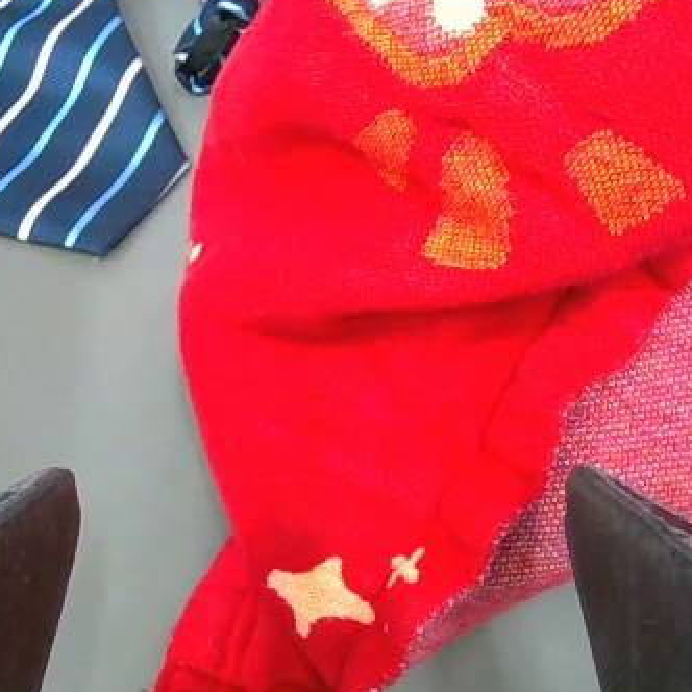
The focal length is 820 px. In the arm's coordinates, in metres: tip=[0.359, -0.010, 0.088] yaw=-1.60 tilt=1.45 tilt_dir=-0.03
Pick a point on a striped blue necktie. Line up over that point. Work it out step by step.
Striped blue necktie: pixel (76, 149)
Spot straight below the gripper: (329, 560)
Offset right in the picture: about -0.091 m
Offset up in the picture: about 0.159 m
Picture right, in the arm's axes = (cos(yaw), sin(yaw)) = (cos(-1.60), sin(-1.60)) = (-0.029, -1.000)
Picture up, in the arm's axes = (-sin(yaw), cos(yaw)) = (1.000, -0.029)
Move = offset right * picture right + offset up * picture up = -0.091 * (-0.029, -1.000) + 0.159 * (1.000, -0.029) = (0.162, 0.086) m
Goal = tip + move = (0.359, -0.010) + (0.162, 0.086) = (0.521, 0.076) m
Distance to move = sqrt(0.162^2 + 0.086^2) = 0.183 m
Lined up to begin with (within 0.02 m)? 0.183 >= 0.02, so no
